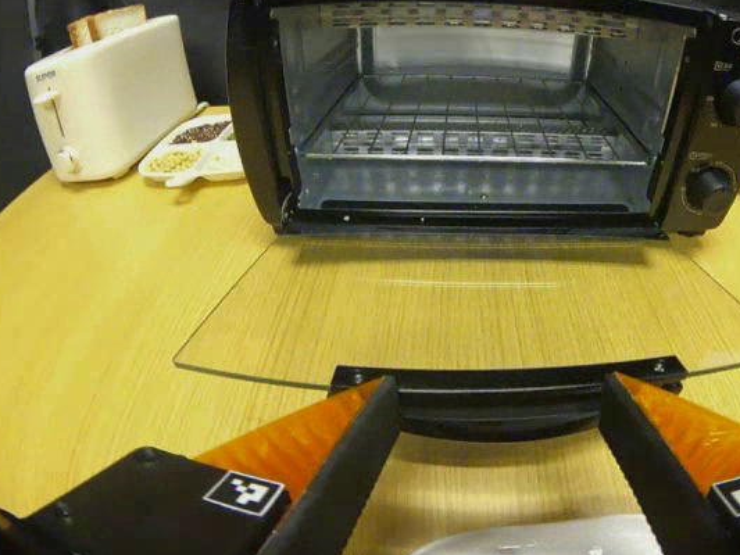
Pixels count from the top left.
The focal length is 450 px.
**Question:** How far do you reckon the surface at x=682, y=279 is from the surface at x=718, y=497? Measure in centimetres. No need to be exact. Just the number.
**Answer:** 24

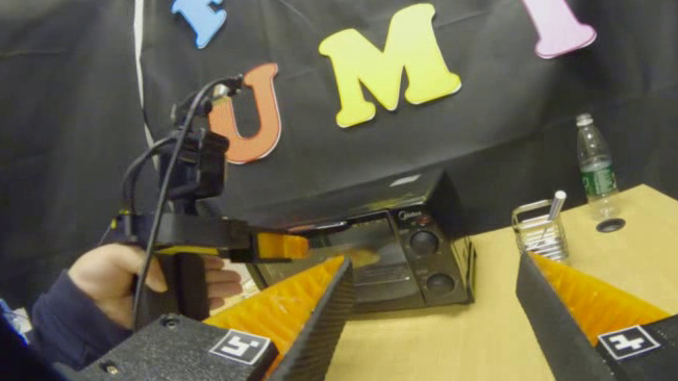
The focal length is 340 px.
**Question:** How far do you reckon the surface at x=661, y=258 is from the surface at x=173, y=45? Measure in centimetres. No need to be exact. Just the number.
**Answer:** 142

